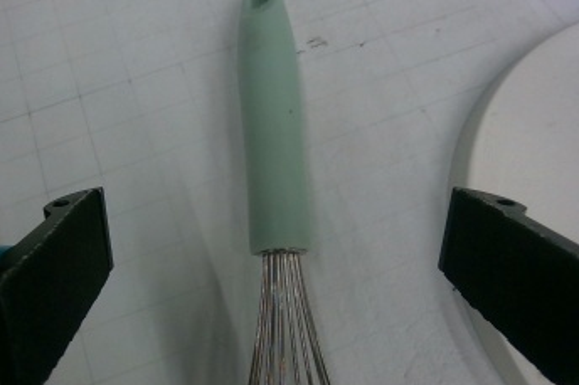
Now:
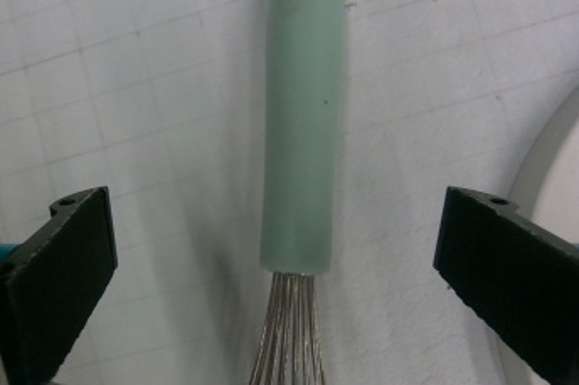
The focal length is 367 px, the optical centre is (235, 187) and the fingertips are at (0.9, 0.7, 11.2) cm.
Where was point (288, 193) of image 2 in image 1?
[269, 184]
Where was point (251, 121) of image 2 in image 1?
[230, 143]
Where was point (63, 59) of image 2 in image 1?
[64, 104]
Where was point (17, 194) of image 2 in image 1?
[17, 222]
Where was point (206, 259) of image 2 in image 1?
[197, 266]
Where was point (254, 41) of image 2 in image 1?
[227, 81]
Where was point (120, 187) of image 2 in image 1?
[116, 207]
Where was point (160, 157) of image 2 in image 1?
[152, 178]
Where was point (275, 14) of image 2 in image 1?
[243, 54]
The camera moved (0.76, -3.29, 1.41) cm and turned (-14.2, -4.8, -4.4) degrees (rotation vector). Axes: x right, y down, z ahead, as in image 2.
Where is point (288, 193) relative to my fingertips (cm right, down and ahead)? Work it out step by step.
Same point in image 1: (269, 184)
Lens distortion: small
With the camera's turn undone = (269, 184) rotated by (14.2, 4.8, 4.4) degrees = (306, 94)
Parallax in y = 94 - 193 = -99 px
Pixels from centre = 94 - 187 = -93 px
Depth = (focal length · move down - pixels from centre · move ahead) / parallax = (367 · (-3.29) - (-93) · 1.41) / (-99) = (-1207.43 - (-131.13)) / (-99) = -1076.3 / (-99) = 10.9 cm
Right of the camera = (x - centre x) · depth / focal length = (288 - 235) · 10.9 / 367 = 1.6 cm
Down from the camera = (y - centre y) · depth / focal length = (193 - 187) · 10.9 / 367 = 0.2 cm
From the fingertips = (right, down, depth) - fingertips = (1.6, 0.2, 10.9) - (0.9, 0.7, 11.2) = (0.7, -0.5, -0.3) cm
Would closing now pinch that exact spot? yes
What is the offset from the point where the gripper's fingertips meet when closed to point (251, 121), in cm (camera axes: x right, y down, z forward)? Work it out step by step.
Same point in image 1: (230, 143)
Lens distortion: small
With the camera's turn undone = (230, 143) rotated by (14.2, 4.8, 4.4) degrees = (269, 47)
Parallax in y = 47 - 121 = -74 px
Pixels from centre = 47 - 187 = -140 px
Depth = (focal length · move down - pixels from centre · move ahead) / parallax = (367 · (-3.29) - (-140) · 1.41) / (-74) = (-1207.43 - (-197.4)) / (-74) = -1010.03 / (-74) = 13.6 cm
Right of the camera = (x - centre x) · depth / focal length = (251 - 235) · 13.6 / 367 = 0.6 cm
Down from the camera = (y - centre y) · depth / focal length = (121 - 187) · 13.6 / 367 = -2.4 cm
From the fingertips = (right, down, depth) - fingertips = (0.6, -2.4, 13.6) - (0.9, 0.7, 11.2) = (-0.3, -3.1, 2.4) cm
Would closing now pinch that exact spot? no
